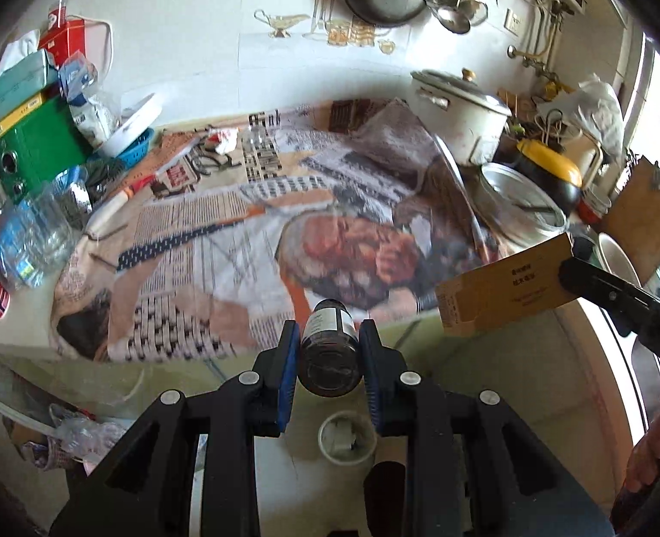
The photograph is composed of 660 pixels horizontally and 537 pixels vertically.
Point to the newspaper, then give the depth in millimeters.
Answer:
(227, 252), 321 millimeters

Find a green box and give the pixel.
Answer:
(42, 144)

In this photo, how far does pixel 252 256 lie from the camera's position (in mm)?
321

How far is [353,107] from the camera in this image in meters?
0.612

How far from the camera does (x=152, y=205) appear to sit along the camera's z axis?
1.197ft

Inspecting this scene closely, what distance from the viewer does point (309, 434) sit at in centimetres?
80.3

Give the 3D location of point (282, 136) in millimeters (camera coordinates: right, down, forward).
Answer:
(-113, -309, 559)

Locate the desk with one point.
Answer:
[25, 316]

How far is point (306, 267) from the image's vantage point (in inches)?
12.60

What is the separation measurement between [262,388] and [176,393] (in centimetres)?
2.8

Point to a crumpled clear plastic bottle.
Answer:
(29, 242)

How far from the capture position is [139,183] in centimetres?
36.7

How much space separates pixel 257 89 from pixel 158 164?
0.970ft

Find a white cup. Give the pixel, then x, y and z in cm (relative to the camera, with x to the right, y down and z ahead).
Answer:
(348, 437), at (6.0, 54.8, 73.3)

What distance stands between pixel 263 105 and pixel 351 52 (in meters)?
0.263

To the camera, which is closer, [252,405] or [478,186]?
[252,405]

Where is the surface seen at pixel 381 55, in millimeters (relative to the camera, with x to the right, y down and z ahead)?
(134, -550, 511)

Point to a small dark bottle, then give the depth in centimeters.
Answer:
(329,351), 10.0 centimeters

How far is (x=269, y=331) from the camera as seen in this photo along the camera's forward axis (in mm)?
263

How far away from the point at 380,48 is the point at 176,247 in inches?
25.84

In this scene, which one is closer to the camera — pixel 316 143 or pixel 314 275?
pixel 314 275

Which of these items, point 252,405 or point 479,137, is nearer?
point 252,405

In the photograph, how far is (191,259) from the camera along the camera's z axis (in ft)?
1.003
